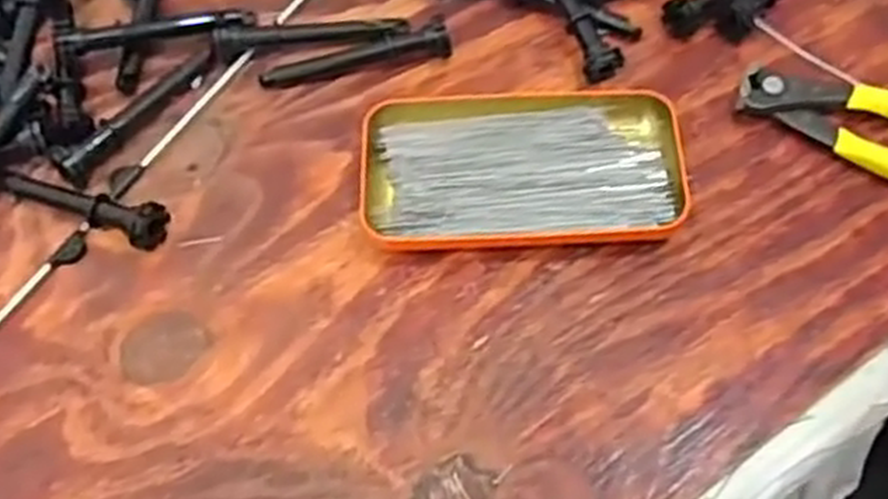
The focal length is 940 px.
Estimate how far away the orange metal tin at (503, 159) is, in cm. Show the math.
Edge pixels: (358, 176), (686, 165)
Physical span: about 14.9 cm
Span in pixels = sqrt((686 - 358)^2 + (176 - 165)^2) = 328 px
Depth = focal length * physical span / span in pixels = 940 * 14.9 / 328 = 42.7 cm
